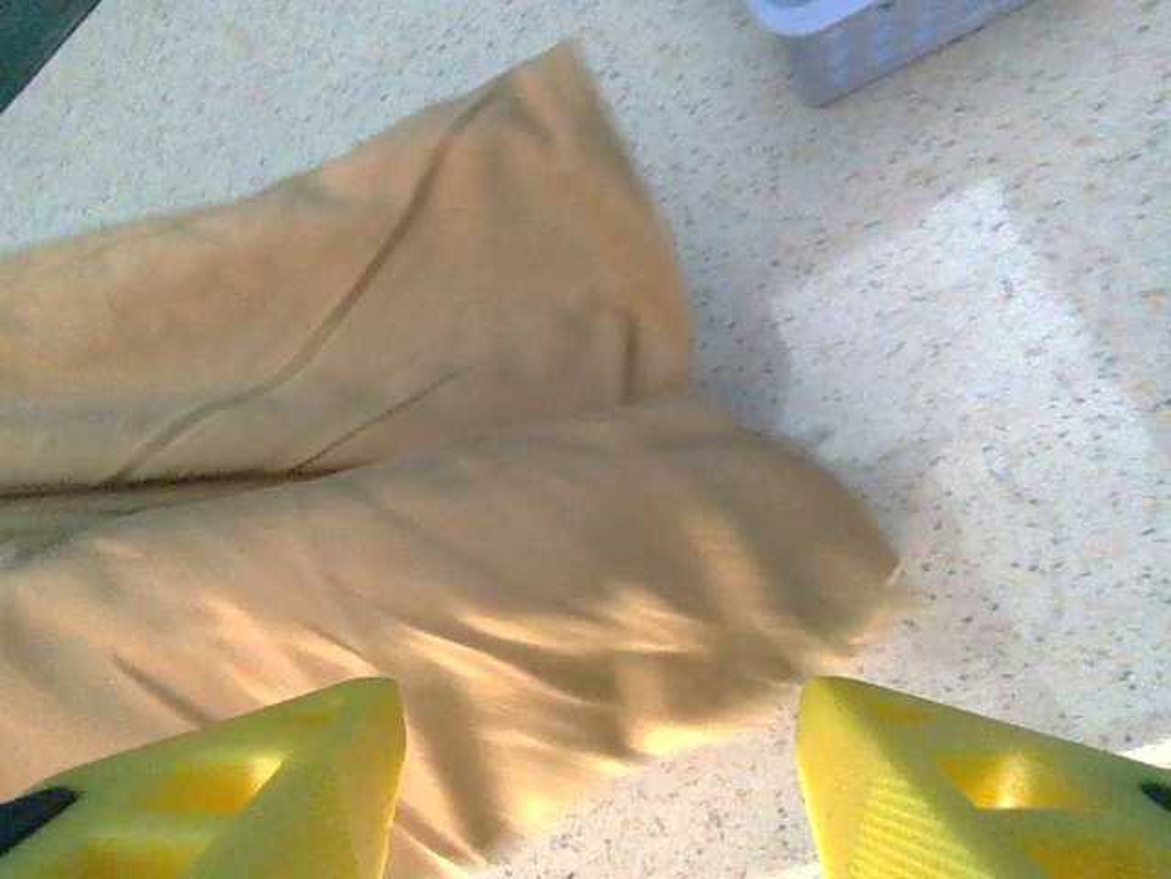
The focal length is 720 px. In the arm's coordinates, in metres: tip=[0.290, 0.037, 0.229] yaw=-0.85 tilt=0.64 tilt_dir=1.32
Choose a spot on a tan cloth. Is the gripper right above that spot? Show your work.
Tan cloth: pixel (588, 568)
Where the gripper would land: (804, 556)
Error right in the image ~ -0.065 m
Error up in the image ~ 0.001 m
Image right, in the arm's axes = (cos(yaw), sin(yaw)) = (cos(-0.85), sin(-0.85)) = (0.660, -0.751)
Image up, in the arm's axes = (-sin(yaw), cos(yaw)) = (0.751, 0.660)
Move = error right * image right + error up * image up = -0.065 * (0.660, -0.751) + 0.001 * (0.751, 0.660) = (-0.042, 0.049) m
New position = tip + move = (0.290, 0.037) + (-0.042, 0.049) = (0.248, 0.086) m
Distance to move = sqrt((-0.042)**2 + 0.049**2) = 0.065 m
Lined up (within 0.02 m)? 0.065 >= 0.02, so no
